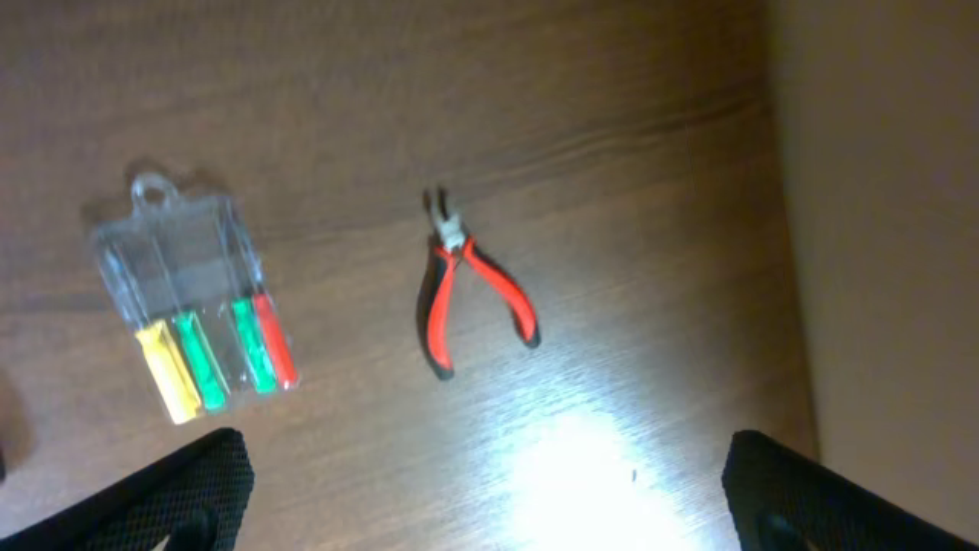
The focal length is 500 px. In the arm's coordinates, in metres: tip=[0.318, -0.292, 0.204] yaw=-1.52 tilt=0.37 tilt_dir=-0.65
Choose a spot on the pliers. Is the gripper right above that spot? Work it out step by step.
Pliers: pixel (456, 250)
Where the gripper would land: (401, 280)
Gap right in the picture ~ 0.033 m
Gap up in the picture ~ 0.017 m
Picture right, in the arm's axes = (cos(yaw), sin(yaw)) = (cos(-1.52), sin(-1.52)) = (0.051, -0.999)
Picture up, in the arm's axes = (-sin(yaw), cos(yaw)) = (0.999, 0.051)
Move = gap right * picture right + gap up * picture up = 0.033 * (0.051, -0.999) + 0.017 * (0.999, 0.051) = (0.019, -0.032) m
Goal = tip + move = (0.318, -0.292) + (0.019, -0.032) = (0.337, -0.324) m
Length of the move = sqrt(0.019**2 + (-0.032)**2) = 0.037 m
Lined up (within 0.02 m)? 0.037 >= 0.02, so no
